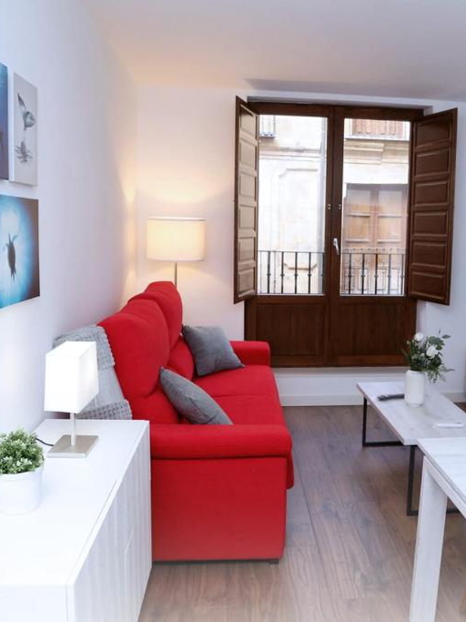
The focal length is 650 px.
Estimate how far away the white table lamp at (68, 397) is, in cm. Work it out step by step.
Endpoints: (70, 341), (70, 456)
True size ~ 39.3 cm
Size in pixels = 456 - 341 = 115 px
Distance from the camera = focal length * true size / size in pixels = 650 * 39.3 / 115 = 222.1 cm
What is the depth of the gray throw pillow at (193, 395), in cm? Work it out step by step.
Endpoints: (162, 368), (221, 425)
True size ~ 40.0 cm
Size in pixels = sqrt((221 - 162)**2 + (425 - 368)**2) = 82 px
Distance from the camera = focal length * true size / size in pixels = 650 * 40.0 / 82 = 317.1 cm
